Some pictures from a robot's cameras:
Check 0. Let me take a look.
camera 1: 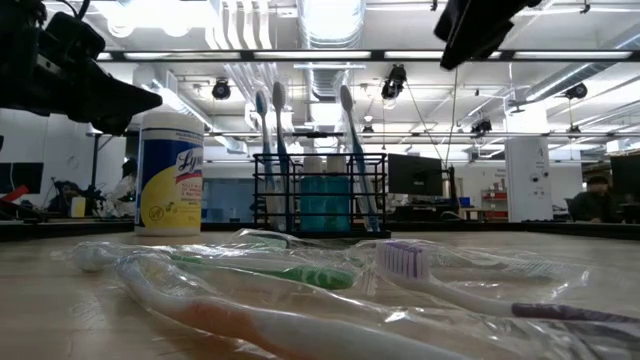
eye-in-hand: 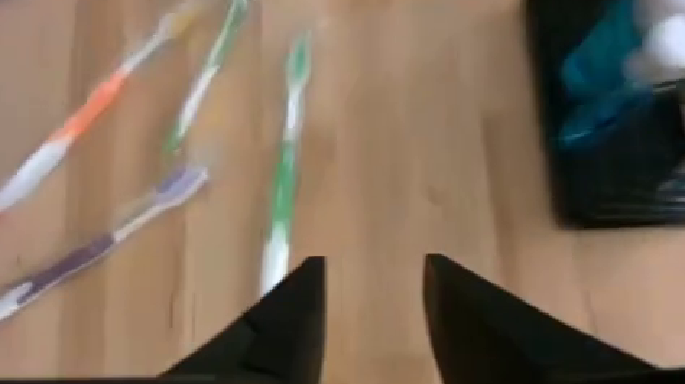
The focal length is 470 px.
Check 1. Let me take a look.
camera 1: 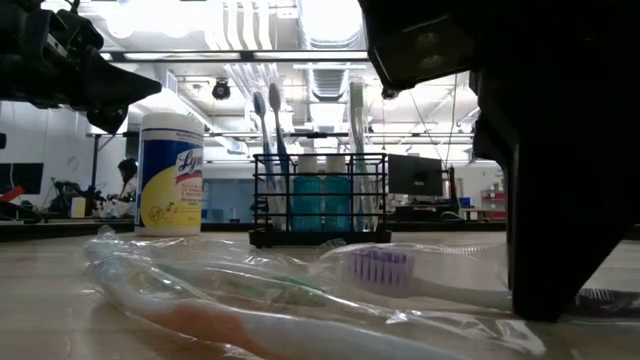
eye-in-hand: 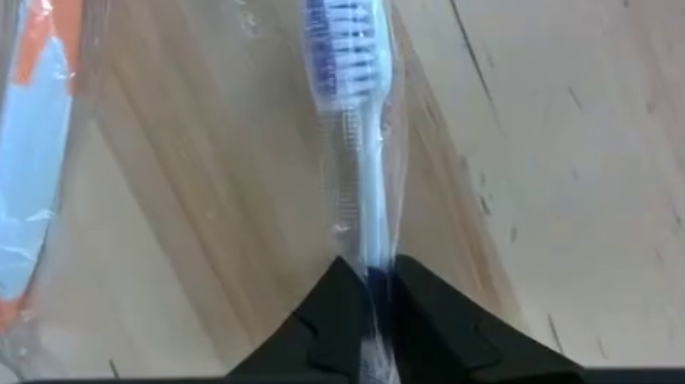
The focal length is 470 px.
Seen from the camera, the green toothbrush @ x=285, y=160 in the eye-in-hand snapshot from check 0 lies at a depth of 28cm.
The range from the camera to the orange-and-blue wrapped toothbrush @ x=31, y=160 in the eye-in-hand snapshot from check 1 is 9cm.
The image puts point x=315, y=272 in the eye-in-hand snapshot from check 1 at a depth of 10cm.
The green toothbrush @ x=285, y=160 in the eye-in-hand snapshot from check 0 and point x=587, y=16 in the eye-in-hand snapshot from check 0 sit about 20cm from each other.
